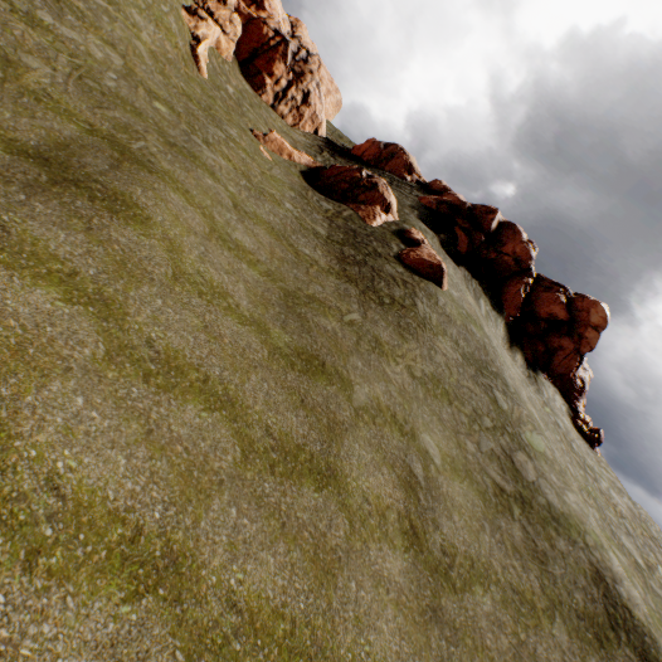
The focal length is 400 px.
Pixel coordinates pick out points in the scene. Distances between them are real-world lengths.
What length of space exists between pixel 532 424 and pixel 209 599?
1816cm

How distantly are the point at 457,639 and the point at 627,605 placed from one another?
933cm

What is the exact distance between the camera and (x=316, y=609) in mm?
7181

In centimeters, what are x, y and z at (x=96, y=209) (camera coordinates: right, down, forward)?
(-496, -259, 844)

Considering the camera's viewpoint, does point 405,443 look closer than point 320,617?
No

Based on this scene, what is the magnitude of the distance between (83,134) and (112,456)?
929cm

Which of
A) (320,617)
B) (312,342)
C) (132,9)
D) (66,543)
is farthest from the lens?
(132,9)

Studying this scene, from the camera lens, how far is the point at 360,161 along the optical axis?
35280 mm

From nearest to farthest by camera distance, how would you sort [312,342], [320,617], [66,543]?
[66,543] < [320,617] < [312,342]

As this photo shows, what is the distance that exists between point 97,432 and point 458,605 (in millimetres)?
9339

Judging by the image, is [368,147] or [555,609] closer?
[555,609]

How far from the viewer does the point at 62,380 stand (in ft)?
18.8

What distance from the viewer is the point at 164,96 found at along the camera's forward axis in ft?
54.0

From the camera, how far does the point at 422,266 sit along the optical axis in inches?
821

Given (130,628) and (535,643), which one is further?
(535,643)

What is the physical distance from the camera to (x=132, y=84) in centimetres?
1481

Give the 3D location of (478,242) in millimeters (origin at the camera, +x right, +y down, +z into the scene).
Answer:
(10834, -6549, 28959)

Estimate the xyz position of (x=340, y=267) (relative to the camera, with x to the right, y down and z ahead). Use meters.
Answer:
(0.43, -2.82, 17.46)

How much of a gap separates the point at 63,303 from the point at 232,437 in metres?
3.69

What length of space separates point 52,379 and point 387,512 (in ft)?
25.8

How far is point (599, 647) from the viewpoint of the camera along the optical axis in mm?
12686

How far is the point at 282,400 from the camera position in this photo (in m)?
9.71

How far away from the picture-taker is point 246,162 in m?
18.9
